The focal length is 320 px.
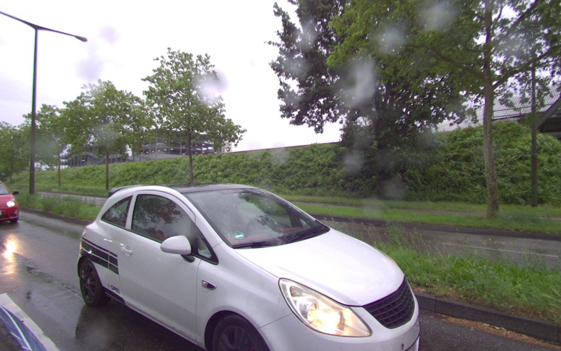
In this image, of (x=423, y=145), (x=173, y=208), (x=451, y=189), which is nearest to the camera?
(x=173, y=208)

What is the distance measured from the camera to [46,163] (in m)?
53.5

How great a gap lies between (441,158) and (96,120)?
31965 mm

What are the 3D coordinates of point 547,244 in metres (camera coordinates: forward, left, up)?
(9.41, -7.64, -1.91)

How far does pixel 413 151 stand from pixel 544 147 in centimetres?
847

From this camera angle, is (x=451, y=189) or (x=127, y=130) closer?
(x=451, y=189)

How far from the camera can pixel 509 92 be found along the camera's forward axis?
13877 millimetres

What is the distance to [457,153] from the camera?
25.4m

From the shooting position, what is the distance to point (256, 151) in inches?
1869

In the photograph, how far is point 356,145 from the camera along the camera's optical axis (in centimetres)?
2392

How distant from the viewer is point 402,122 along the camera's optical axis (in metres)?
20.5

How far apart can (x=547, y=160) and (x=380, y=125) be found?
10268 millimetres

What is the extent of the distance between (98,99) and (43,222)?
72.3 ft

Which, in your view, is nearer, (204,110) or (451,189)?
(204,110)

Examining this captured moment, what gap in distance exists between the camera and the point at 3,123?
59752 mm

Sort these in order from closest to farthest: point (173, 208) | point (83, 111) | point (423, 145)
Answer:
point (173, 208)
point (423, 145)
point (83, 111)

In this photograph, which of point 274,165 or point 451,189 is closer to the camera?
point 451,189

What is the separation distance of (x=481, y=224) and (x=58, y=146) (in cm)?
4800

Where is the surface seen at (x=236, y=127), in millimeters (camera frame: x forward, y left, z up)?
(24972, 3486, 3695)

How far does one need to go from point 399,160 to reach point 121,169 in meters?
60.2

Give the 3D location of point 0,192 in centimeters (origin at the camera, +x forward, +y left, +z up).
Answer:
(1176, 1078, -66)

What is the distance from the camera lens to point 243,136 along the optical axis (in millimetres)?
25736

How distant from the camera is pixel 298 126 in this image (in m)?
26.2
